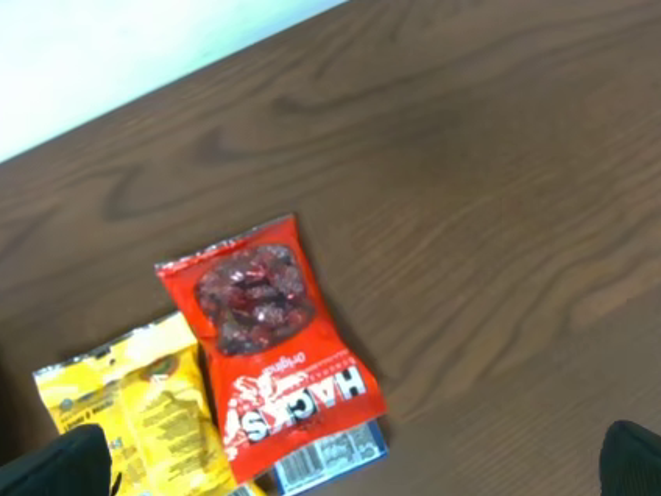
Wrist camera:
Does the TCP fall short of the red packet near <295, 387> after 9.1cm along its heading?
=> Yes
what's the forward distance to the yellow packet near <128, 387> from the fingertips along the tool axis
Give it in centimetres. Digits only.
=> 21.5
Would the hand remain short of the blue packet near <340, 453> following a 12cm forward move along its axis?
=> Yes
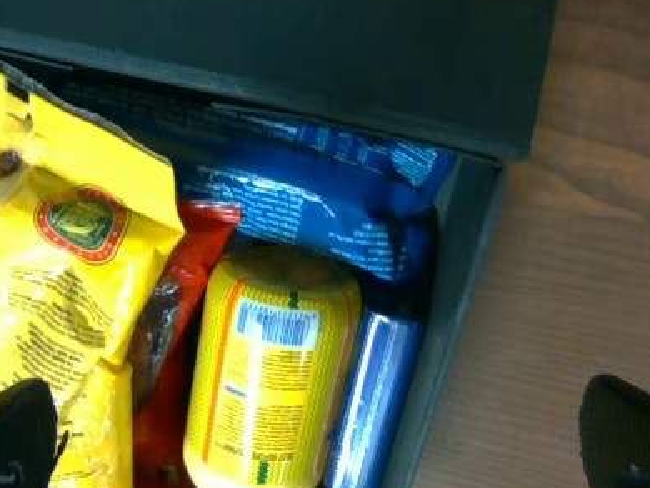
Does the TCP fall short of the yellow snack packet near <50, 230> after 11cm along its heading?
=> No
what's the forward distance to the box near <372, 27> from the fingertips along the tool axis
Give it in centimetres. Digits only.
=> 7.6
